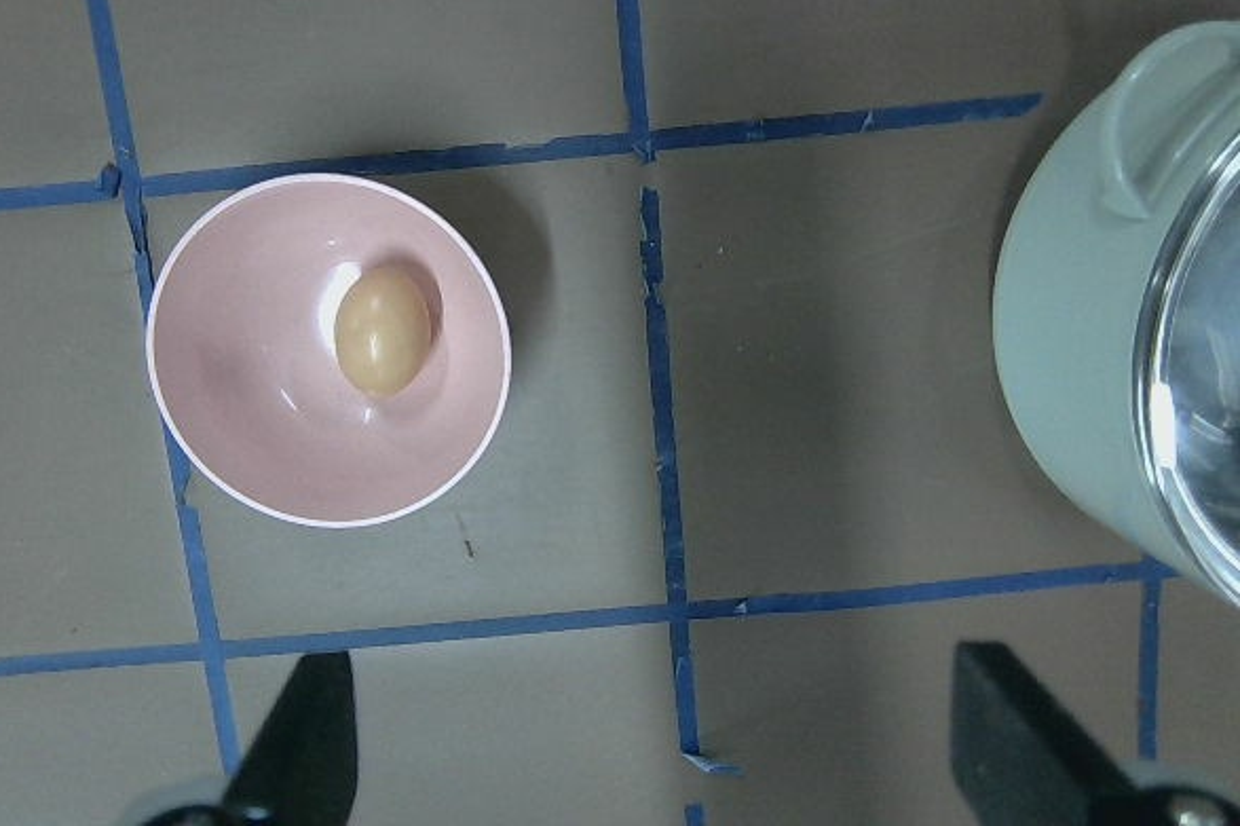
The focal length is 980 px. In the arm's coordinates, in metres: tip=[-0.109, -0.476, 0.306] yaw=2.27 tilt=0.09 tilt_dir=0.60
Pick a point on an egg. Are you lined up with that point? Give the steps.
Egg: pixel (383, 324)
Spot straight below the gripper: (601, 317)
Error right in the picture ≈ -0.096 m
Error up in the picture ≈ 0.005 m
Picture right, in the arm's axes = (cos(yaw), sin(yaw)) = (cos(2.27), sin(2.27)) = (-0.644, 0.765)
Picture up, in the arm's axes = (-sin(yaw), cos(yaw)) = (-0.765, -0.644)
Move = error right · picture right + error up · picture up = -0.096 · (-0.644, 0.765) + 0.005 · (-0.765, -0.644) = (0.058, -0.077) m
New position = tip + move = (-0.109, -0.476) + (0.058, -0.077) = (-0.051, -0.553) m
Distance to move = √(0.058² + (-0.077)²) = 0.096 m
Lined up (within 0.02 m)? 0.096 ≥ 0.02, so no
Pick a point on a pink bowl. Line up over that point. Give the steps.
Pink bowl: pixel (260, 408)
Spot straight below the gripper: (601, 317)
Error right in the picture ≈ -0.157 m
Error up in the picture ≈ -0.036 m
Picture right, in the arm's axes = (cos(yaw), sin(yaw)) = (cos(2.27), sin(2.27)) = (-0.644, 0.765)
Picture up, in the arm's axes = (-sin(yaw), cos(yaw)) = (-0.765, -0.644)
Move = error right · picture right + error up · picture up = -0.157 · (-0.644, 0.765) + (-0.036) · (-0.765, -0.644) = (0.129, -0.097) m
New position = tip + move = (-0.109, -0.476) + (0.129, -0.097) = (0.020, -0.573) m
Distance to move = √(0.129² + (-0.097)²) = 0.161 m
Already lined up (within 0.02 m)? 0.161 ≥ 0.02, so no
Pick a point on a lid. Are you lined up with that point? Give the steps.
Lid: pixel (1200, 246)
Spot straight below the gripper: (601, 317)
Error right in the picture ≈ 0.200 m
Error up in the picture ≈ 0.047 m
Picture right, in the arm's axes = (cos(yaw), sin(yaw)) = (cos(2.27), sin(2.27)) = (-0.644, 0.765)
Picture up, in the arm's axes = (-sin(yaw), cos(yaw)) = (-0.765, -0.644)
Move = error right · picture right + error up · picture up = 0.200 · (-0.644, 0.765) + 0.047 · (-0.765, -0.644) = (-0.165, 0.123) m
New position = tip + move = (-0.109, -0.476) + (-0.165, 0.123) = (-0.274, -0.353) m
Distance to move = √((-0.165)² + 0.123²) = 0.206 m
Lined up (within 0.02 m)? 0.206 ≥ 0.02, so no
